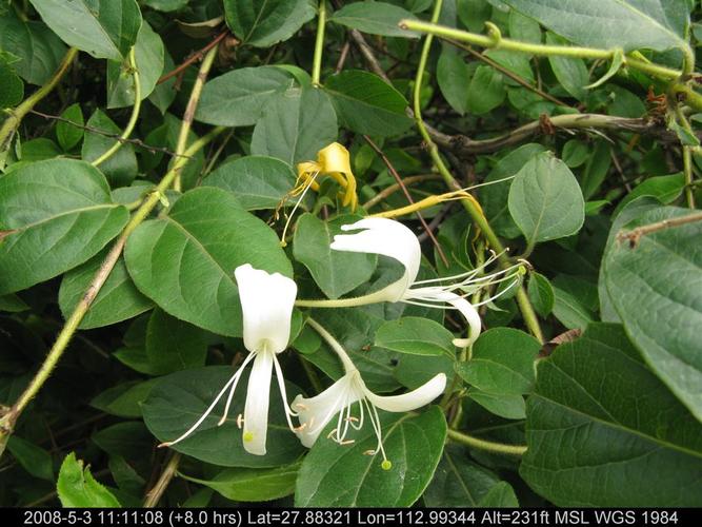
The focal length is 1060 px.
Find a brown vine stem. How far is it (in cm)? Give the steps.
Location: (193, 108)
Opposite edges: (173, 187), (218, 41)
Size in the image = √((218 - 173)² + (187 - 41)²) = 153 px
Physical size ≈ 3.8 cm
Depth = focal length · physical size / size in the image = 1060 · 3.8 / 153 = 26.3 cm
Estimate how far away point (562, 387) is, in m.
0.21
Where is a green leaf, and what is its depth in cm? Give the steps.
Location: (202, 257)
Opposite edges: (133, 278), (276, 236)
Size in the image = √((276 - 133)² + (278 - 236)²) = 149 px
Physical size ≈ 3.1 cm
Depth = focal length · physical size / size in the image = 1060 · 3.1 / 149 = 22.1 cm
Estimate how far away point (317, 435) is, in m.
0.22
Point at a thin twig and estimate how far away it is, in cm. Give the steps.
Location: (407, 196)
Opposite edges: (366, 135), (447, 266)
Size in the image = √((447 - 366)² + (266 - 135)²) = 154 px
Physical size ≈ 4.0 cm
Depth = focal length · physical size / size in the image = 1060 · 4.0 / 154 = 27.5 cm
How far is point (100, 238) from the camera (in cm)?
22.5
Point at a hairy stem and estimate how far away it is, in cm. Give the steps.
Location: (536, 47)
Opposite edges: (399, 24), (681, 73)
Size in the image = √((681 - 399)² + (73 - 24)²) = 286 px
Physical size ≈ 5.7 cm
Depth = focal length · physical size / size in the image = 1060 · 5.7 / 286 = 21.1 cm
